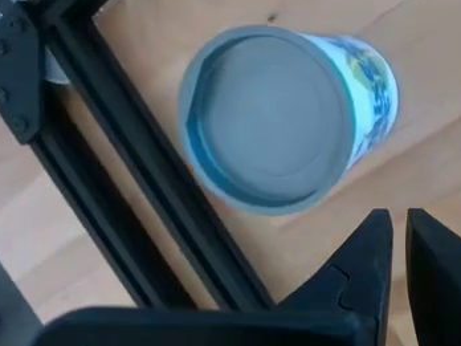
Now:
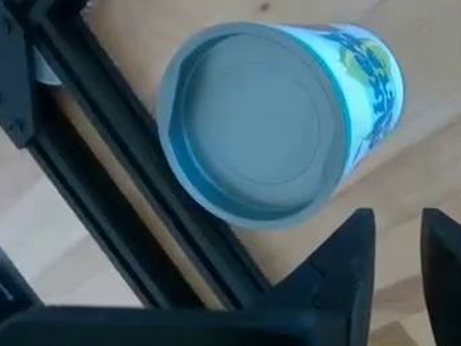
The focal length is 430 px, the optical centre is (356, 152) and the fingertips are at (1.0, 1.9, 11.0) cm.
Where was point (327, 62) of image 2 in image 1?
[338, 65]
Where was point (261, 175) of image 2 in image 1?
[269, 167]
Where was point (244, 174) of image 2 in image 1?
[253, 165]
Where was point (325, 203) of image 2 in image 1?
[329, 192]
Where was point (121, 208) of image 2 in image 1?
[118, 206]
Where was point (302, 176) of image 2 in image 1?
[308, 169]
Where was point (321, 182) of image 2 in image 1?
[325, 173]
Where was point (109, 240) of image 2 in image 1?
[106, 238]
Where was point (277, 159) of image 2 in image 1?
[285, 152]
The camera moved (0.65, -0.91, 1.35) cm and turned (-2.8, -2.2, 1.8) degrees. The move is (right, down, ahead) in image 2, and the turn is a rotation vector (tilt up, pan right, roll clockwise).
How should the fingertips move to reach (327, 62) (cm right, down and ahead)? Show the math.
In image 1: (338, 65)
Lens distortion: small
Without the rotation = (338, 65) rotated by (2.8, 2.2, -1.8) degrees = (351, 43)
Shift in x = 351 − 327 = 24 px
Pixels from centre = 351 − 356 = -5 px
Depth = (focal length × move right − pixels from centre × move ahead) / shift = (430 × 0.65 − (-5) × 1.35) / 24 = (279.5 − (-6.75)) / 24 = 286.25 / 24 = 11.9 cm
Right of the camera = (x − centre x) × depth / focal length = (327 − 356) × 11.9 / 430 = -0.8 cm
Down from the camera = (y − centre y) × depth / focal length = (62 − 152) × 11.9 / 430 = -2.5 cm
Offset = (right, down, depth) − fingertips = (-0.8, -2.5, 11.9) − (1.0, 1.9, 11.0) = (-1.8, -4.4, 0.9) cm
Between the fingers? no
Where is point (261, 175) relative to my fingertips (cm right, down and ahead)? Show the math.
In image 1: (269, 167)
Lens distortion: small
Without the rotation = (269, 167) rotated by (2.8, 2.2, -1.8) degrees = (286, 148)
Shift in y = 148 − 175 = -27 px
Pixels from centre = 148 − 152 = -4 px
Depth = (focal length × move down − pixels from centre × move ahead) / shift = (430 × (-0.91) − (-4) × 1.35) / (-27) = (-391.3 − (-5.4)) / (-27) = -385.9 / (-27) = 14.3 cm
Right of the camera = (x − centre x) × depth / focal length = (261 − 356) × 14.3 / 430 = -3.2 cm
Down from the camera = (y − centre y) × depth / focal length = (175 − 152) × 14.3 / 430 = 0.8 cm
Offset = (right, down, depth) − fingertips = (-3.2, 0.8, 14.3) − (1.0, 1.9, 11.0) = (-4.2, -1.1, 3.3) cm
Between the fingers? no
